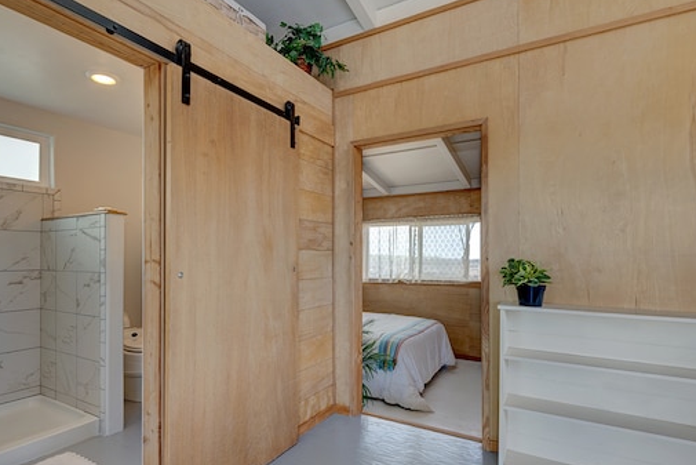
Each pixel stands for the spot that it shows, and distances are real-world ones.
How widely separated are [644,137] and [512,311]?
3.64ft

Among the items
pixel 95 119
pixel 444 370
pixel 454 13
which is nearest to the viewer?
pixel 454 13

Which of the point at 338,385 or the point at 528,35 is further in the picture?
the point at 338,385

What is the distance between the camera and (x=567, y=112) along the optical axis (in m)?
2.08

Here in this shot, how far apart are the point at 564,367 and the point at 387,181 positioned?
147 inches

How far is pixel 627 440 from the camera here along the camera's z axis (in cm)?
180

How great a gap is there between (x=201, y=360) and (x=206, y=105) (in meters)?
1.20

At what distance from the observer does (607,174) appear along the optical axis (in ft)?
6.46

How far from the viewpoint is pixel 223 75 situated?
1856mm

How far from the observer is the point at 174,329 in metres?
1.48

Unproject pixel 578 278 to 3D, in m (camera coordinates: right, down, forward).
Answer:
(1.27, 0.26, 1.99)

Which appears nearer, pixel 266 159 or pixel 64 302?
pixel 266 159

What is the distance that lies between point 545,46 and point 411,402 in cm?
273

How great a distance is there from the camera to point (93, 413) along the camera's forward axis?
2350 mm

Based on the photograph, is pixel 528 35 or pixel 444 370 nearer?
pixel 528 35

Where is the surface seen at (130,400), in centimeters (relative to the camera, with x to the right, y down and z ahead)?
(-181, 140, 280)

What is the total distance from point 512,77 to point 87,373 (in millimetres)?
3430

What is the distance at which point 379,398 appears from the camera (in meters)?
3.19

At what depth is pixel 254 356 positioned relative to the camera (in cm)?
190

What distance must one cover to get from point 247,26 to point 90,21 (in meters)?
0.99

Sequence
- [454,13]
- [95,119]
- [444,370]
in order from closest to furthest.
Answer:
[454,13] < [95,119] < [444,370]

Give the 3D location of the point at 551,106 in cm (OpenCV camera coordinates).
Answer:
(116, -71, 212)

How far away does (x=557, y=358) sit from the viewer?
189 centimetres
